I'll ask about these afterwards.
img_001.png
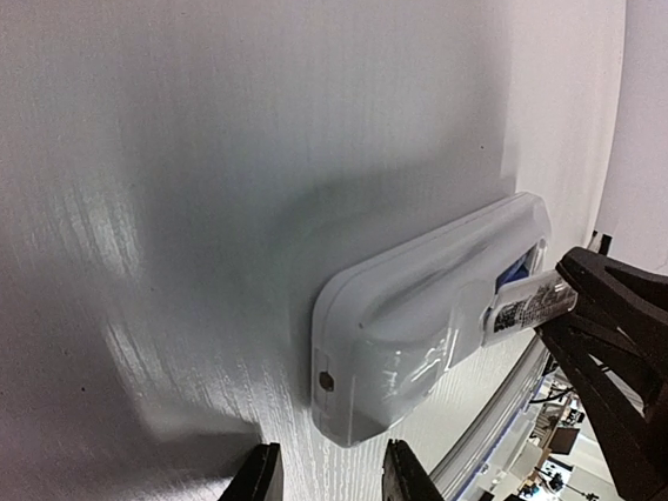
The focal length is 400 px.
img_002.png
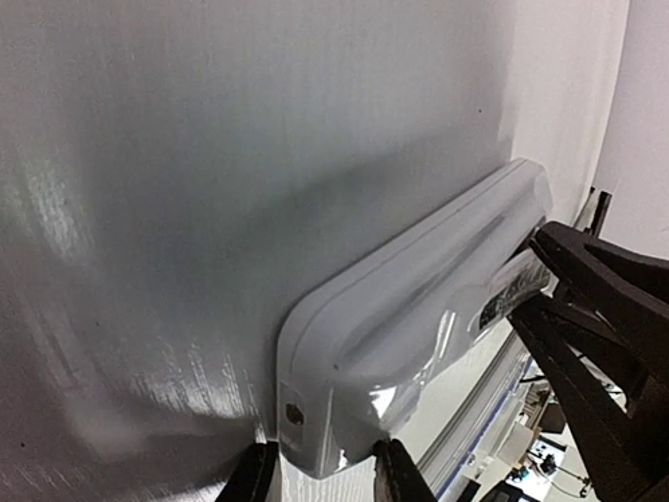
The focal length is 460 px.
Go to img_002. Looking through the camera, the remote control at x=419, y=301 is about 0.094 m away.
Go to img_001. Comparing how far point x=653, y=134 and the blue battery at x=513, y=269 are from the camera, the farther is point x=653, y=134.
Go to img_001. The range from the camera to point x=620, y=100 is 0.478 m.
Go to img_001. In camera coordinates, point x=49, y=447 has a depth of 0.049 m.
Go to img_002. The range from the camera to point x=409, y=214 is 0.108 m.
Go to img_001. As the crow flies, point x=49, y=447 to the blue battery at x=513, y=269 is 0.131 m.
